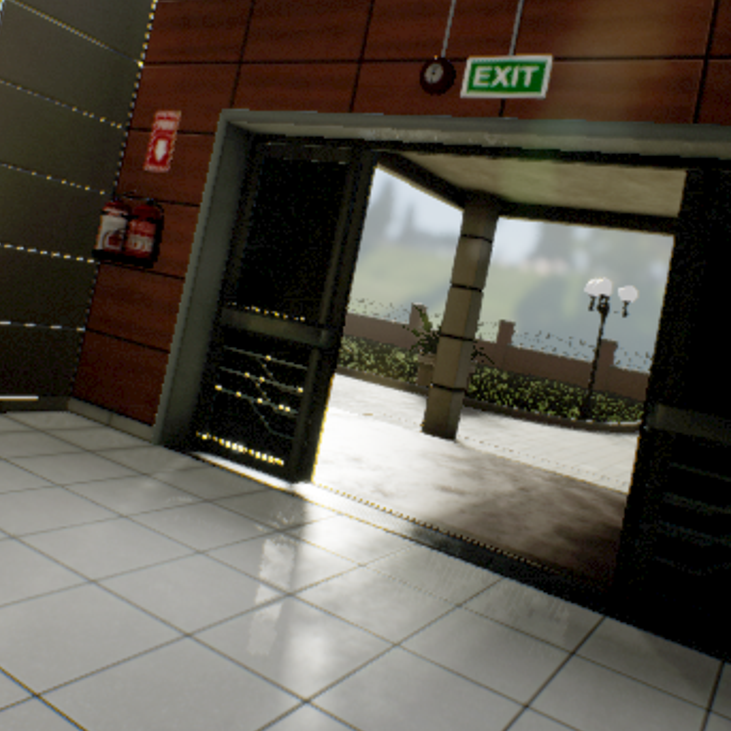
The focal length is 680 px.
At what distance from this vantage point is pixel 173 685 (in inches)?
84.4

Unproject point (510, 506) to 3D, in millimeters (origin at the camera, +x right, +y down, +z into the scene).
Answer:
(1007, 929, 4651)

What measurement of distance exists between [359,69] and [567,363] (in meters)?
24.8

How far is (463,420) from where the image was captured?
12580mm

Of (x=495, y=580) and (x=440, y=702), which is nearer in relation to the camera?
(x=440, y=702)

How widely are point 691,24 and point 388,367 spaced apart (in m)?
16.9

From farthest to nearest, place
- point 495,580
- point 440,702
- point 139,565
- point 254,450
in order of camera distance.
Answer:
1. point 254,450
2. point 495,580
3. point 139,565
4. point 440,702

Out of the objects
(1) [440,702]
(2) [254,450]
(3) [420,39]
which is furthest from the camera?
(2) [254,450]

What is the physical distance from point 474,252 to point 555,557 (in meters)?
6.78

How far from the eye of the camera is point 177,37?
4.91 m

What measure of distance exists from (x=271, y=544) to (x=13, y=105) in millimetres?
3275

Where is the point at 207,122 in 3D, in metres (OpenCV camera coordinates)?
(-1.06, -1.69, 4.69)

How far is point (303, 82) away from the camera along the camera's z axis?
423 cm

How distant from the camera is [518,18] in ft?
11.2

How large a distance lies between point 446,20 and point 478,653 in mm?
3188

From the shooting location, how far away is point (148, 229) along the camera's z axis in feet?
15.6

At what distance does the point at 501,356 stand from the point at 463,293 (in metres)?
19.4

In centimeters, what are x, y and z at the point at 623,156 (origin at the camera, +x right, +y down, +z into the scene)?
(134, -109, 330)

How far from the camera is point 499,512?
445 cm

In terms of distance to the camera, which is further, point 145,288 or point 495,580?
point 145,288

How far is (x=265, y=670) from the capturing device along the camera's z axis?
229cm

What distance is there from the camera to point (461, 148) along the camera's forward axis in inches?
151

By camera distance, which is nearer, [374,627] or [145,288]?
[374,627]
